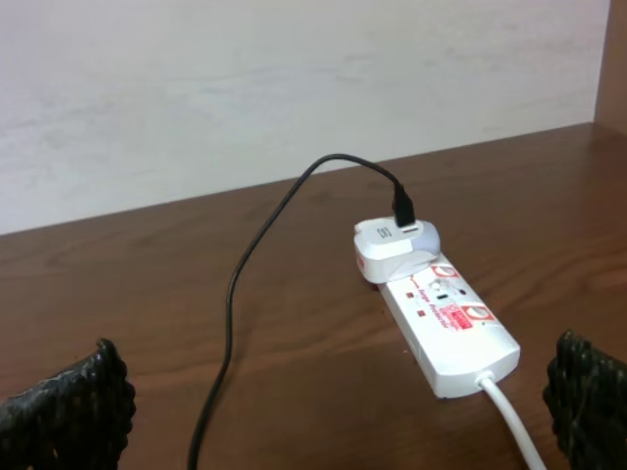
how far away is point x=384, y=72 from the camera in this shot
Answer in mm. Depth: 573mm.
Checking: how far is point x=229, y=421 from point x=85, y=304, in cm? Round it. About 23cm.
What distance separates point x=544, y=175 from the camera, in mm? I'd say 529mm.
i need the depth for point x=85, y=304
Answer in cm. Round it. It's 43cm away.
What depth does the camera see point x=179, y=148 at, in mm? It's 580mm away.
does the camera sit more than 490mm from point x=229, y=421 nope
